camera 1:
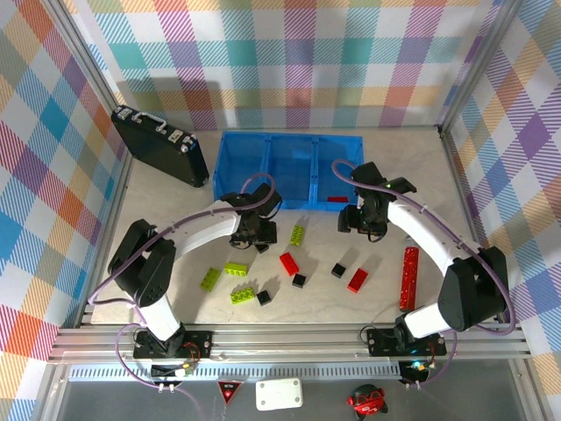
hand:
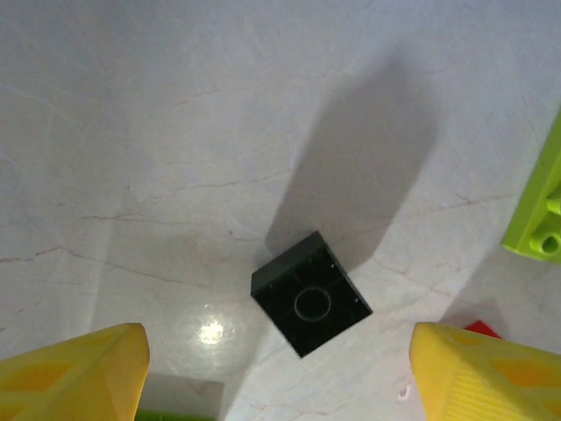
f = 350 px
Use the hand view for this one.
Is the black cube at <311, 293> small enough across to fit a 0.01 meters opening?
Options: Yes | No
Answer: No
